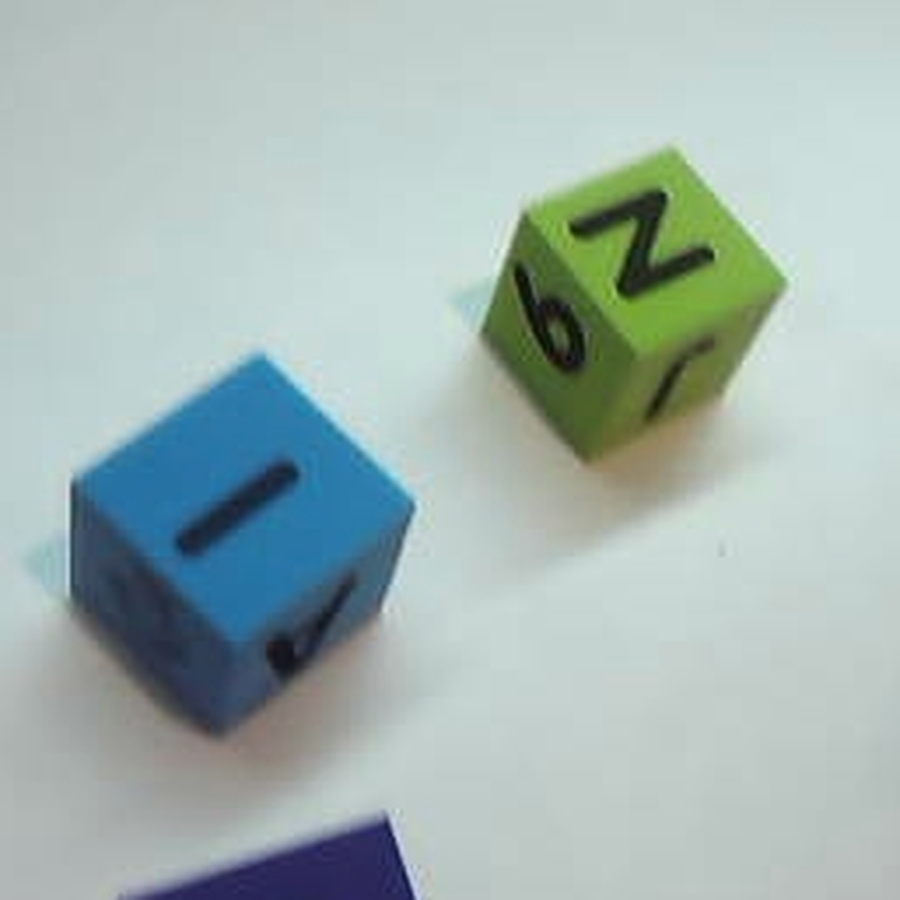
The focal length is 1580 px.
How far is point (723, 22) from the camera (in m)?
0.520
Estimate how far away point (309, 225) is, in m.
0.433
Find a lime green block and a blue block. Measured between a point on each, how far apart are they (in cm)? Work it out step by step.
Lime green block: pixel (635, 292), depth ≈ 38.3 cm
Blue block: pixel (239, 537), depth ≈ 32.2 cm
Gap in the image plane ≈ 9.9 cm
Depth gap = 38.3 − 32.2 = 6.1 cm
Straight-line distance = √(gap in the image plane² + depth gap²) = √(9.9² + 6.1²) = 11.6 cm
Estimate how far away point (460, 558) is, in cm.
38.9
